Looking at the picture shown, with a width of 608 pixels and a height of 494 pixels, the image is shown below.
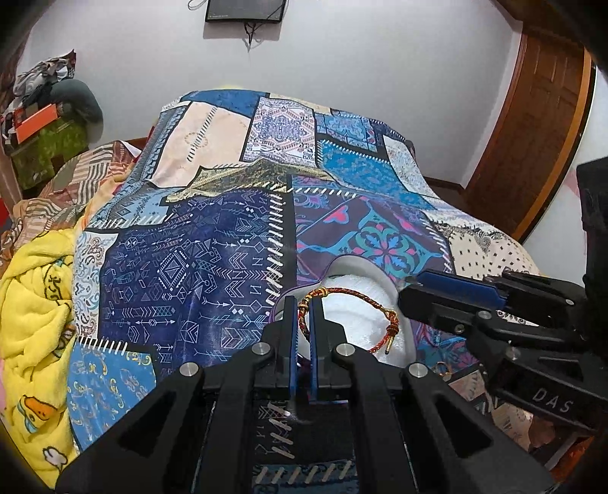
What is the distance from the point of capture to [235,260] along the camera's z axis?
0.19 m

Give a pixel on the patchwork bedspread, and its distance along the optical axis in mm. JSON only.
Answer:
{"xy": [190, 266], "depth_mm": 171}

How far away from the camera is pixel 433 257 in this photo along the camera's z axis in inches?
9.40

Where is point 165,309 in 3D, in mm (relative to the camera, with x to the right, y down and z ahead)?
(-110, 51, 156)

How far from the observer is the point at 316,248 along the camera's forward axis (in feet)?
0.71

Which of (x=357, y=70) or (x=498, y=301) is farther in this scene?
(x=357, y=70)

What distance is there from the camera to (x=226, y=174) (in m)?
0.38

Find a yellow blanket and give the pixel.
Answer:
(34, 304)

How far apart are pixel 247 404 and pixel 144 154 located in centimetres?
50.1

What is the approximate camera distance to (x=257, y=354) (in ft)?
0.25

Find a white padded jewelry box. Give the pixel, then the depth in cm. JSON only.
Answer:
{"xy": [365, 308], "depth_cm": 17.0}

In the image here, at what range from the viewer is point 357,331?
15.9cm

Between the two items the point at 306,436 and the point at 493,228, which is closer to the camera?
the point at 306,436

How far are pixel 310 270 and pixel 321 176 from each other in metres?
0.18

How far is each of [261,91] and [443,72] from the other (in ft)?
4.16

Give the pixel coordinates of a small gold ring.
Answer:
(441, 369)

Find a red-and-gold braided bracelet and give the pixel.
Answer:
(342, 291)

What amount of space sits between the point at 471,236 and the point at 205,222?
362 millimetres

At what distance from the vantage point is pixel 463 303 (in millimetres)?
91

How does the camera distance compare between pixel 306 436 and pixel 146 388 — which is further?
pixel 146 388

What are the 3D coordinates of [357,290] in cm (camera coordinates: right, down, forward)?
(4.2, 3.6, 18.0)

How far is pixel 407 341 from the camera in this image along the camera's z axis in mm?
164
